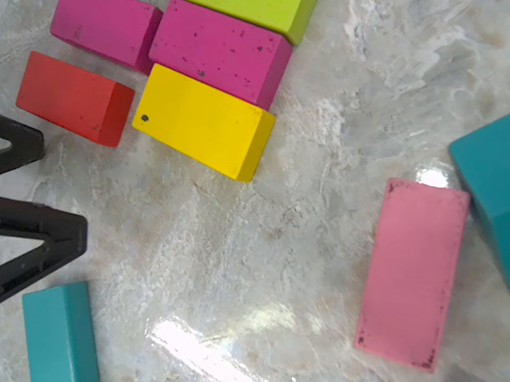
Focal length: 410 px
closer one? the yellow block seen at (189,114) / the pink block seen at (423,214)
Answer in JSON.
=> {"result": "pink block"}
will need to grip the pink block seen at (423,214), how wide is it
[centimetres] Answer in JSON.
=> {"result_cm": 2.9}
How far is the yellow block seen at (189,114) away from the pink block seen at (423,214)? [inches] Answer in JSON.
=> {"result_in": 4.2}
